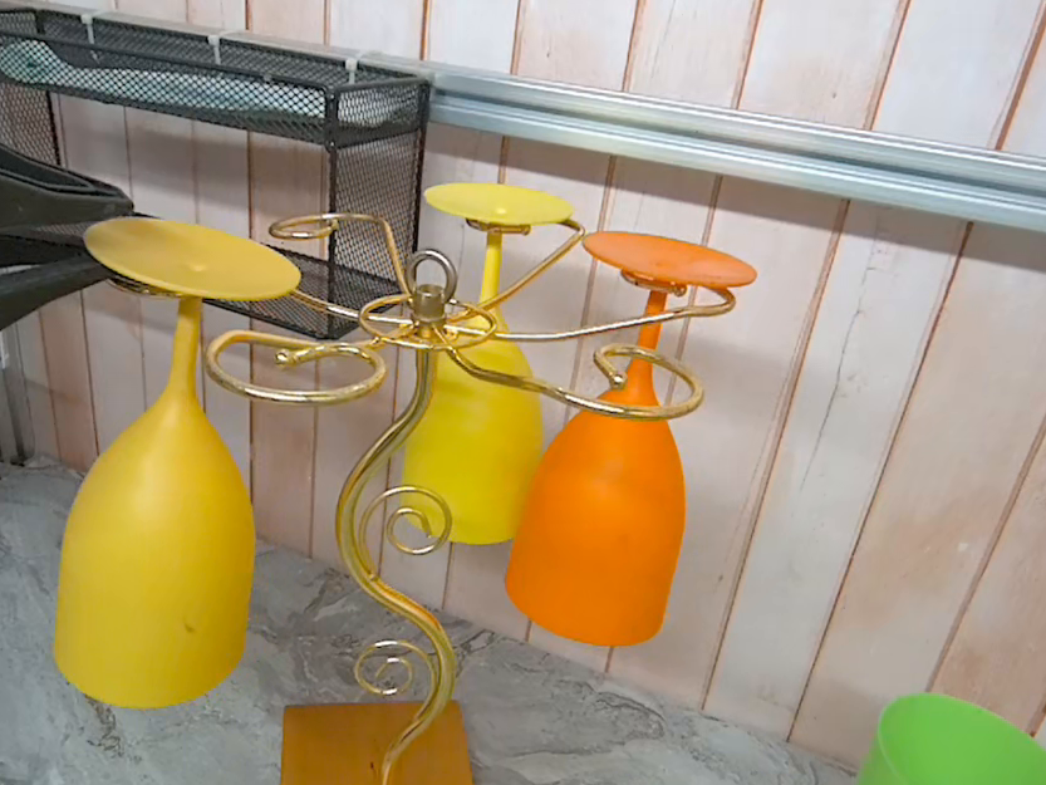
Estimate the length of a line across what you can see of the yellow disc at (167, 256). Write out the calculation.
Physical size ~ 7.5 cm
Edges: (86, 244), (299, 277)
Size in the image = sqrt((299 - 86)**2 + (277 - 244)**2) = 216 px
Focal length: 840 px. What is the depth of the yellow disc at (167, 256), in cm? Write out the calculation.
Distance from the camera = focal length * physical size / size in the image = 840 * 7.5 / 216 = 29.2 cm
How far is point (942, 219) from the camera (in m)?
0.48
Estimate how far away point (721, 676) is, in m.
0.65
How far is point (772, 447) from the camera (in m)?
0.57
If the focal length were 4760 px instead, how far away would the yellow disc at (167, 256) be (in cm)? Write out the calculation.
Distance from the camera = focal length * physical size / size in the image = 4760 * 7.5 / 216 = 165.3 cm
